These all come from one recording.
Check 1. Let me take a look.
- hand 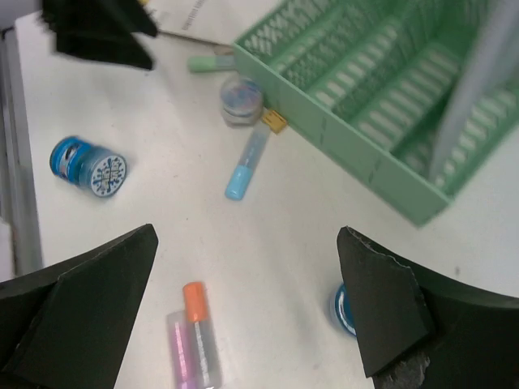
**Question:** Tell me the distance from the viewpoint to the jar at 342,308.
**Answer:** 0.328 m.

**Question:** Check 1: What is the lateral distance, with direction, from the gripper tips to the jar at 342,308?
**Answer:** 0.092 m right.

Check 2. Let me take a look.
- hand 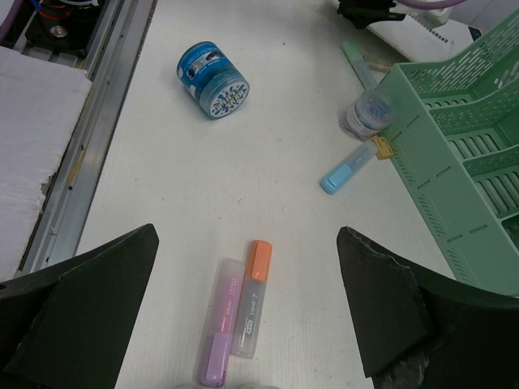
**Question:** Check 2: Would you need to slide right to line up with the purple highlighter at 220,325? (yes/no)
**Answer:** No.

